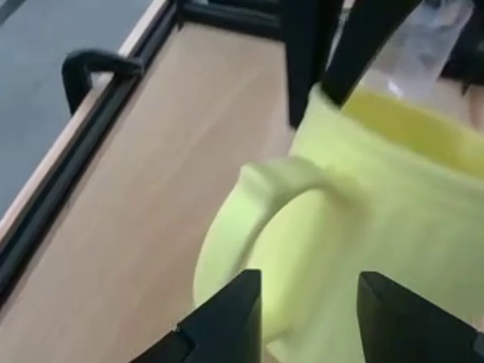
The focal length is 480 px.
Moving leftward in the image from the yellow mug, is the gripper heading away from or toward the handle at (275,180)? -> toward
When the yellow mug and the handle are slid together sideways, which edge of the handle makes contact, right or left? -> right
